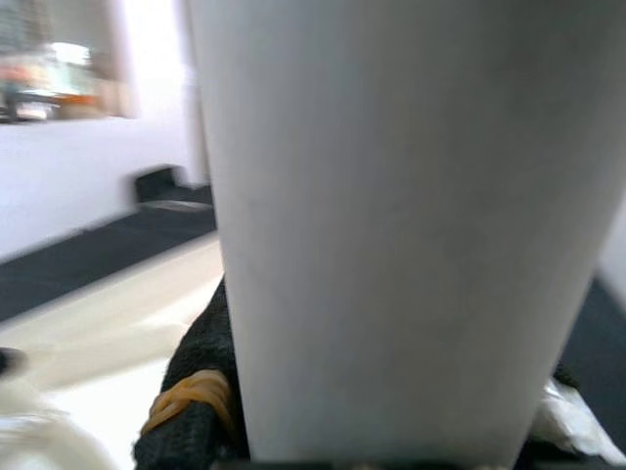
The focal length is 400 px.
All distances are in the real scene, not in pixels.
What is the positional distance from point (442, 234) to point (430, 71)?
20 mm

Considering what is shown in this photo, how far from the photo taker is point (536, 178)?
1.93 inches

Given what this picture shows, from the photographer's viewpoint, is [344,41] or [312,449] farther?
[312,449]

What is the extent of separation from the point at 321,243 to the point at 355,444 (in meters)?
0.04

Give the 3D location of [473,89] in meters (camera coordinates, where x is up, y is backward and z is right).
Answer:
(0.017, -0.045, 0.019)

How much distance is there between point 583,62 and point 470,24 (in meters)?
0.01

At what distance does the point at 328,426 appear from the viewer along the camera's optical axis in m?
0.07

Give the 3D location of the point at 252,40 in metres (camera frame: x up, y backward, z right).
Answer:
(0.024, -0.049, -0.008)

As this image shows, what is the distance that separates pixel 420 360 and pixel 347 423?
0.02m

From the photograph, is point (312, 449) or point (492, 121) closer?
point (492, 121)

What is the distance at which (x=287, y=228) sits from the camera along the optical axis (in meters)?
0.05

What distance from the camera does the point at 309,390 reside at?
6.2 centimetres

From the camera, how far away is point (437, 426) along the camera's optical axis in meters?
0.06

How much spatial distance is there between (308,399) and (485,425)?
0.03 metres

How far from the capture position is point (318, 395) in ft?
0.20

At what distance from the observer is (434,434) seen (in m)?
0.06

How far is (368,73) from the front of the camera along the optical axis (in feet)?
0.15

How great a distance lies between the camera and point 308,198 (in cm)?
5.1

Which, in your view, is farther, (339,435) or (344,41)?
(339,435)

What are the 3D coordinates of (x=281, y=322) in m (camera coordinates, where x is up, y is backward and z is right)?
(-0.013, -0.059, -0.005)

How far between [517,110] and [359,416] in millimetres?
49
